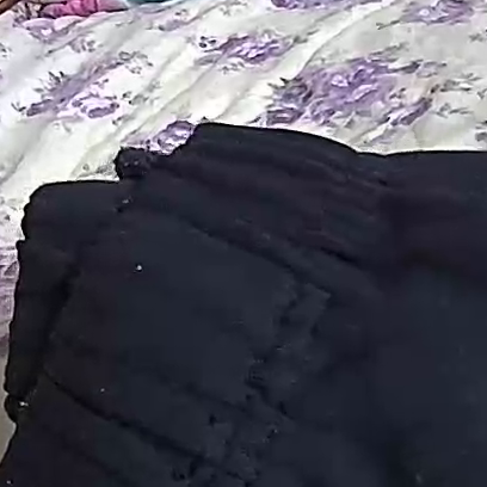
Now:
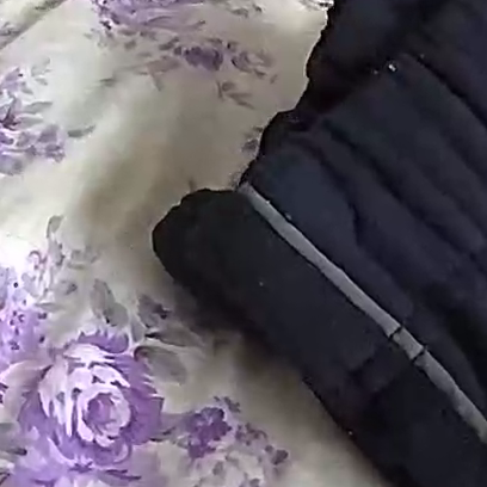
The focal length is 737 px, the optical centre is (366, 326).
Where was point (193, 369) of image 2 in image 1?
out of view
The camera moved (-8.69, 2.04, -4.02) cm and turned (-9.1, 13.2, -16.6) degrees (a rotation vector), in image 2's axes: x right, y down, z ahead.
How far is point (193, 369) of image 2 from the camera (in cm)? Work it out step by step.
In image 1: out of view, so can't triangulate
Depth by eye ~ 13.9 cm
